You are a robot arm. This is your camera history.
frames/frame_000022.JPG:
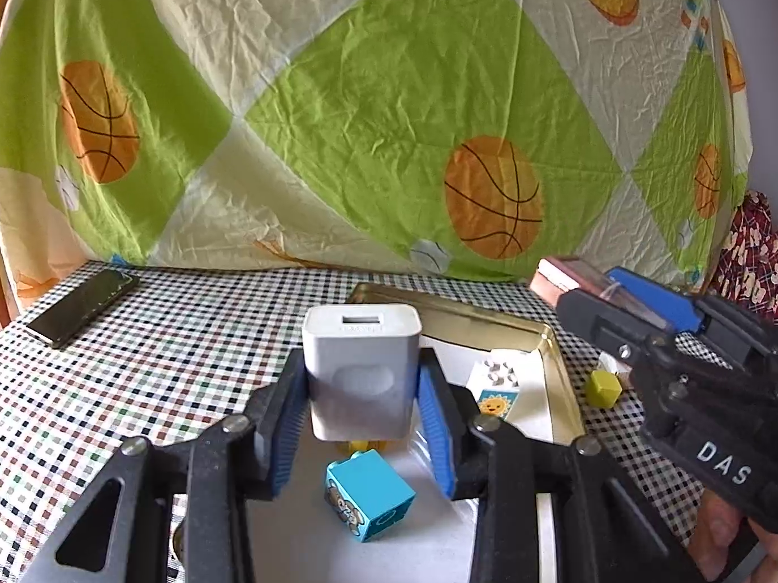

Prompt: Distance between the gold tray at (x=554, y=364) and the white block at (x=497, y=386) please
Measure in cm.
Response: 7.4 cm

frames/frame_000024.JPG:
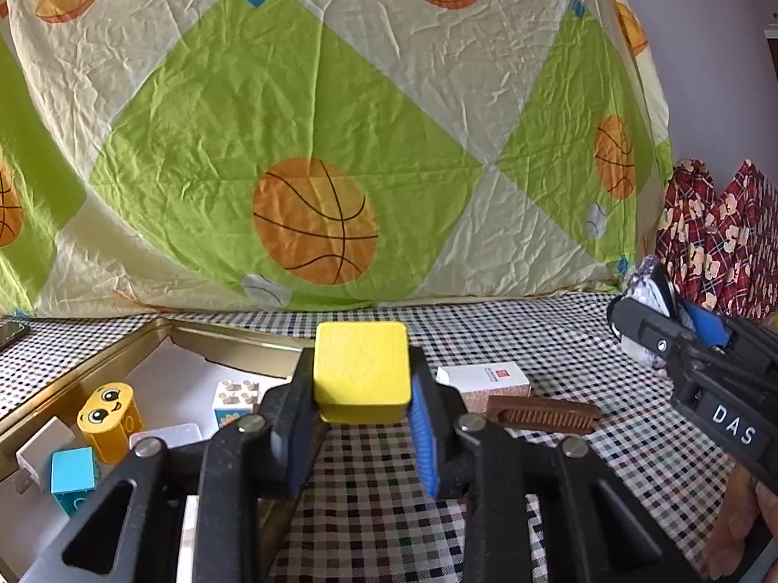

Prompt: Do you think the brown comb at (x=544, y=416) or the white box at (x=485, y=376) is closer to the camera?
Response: The brown comb

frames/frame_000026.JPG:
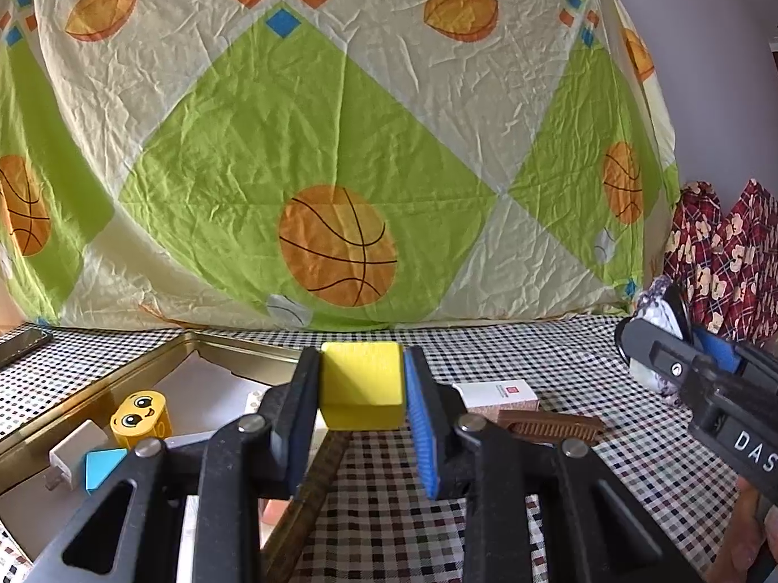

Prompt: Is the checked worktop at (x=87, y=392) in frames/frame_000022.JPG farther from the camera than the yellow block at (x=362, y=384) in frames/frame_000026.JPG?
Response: Yes

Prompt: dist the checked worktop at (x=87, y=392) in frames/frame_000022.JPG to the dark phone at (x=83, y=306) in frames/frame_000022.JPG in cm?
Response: 14.1 cm

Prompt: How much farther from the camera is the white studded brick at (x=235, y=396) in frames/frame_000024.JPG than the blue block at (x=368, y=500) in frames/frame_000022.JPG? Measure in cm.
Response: 7.4 cm

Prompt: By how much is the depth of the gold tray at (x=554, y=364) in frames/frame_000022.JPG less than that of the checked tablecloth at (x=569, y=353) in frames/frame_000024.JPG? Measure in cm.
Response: 10.2 cm

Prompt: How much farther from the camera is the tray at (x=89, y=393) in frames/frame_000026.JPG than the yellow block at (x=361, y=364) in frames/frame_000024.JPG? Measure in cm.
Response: 10.0 cm

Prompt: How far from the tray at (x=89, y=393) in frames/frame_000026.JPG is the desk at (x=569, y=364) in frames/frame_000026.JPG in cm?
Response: 53.1 cm

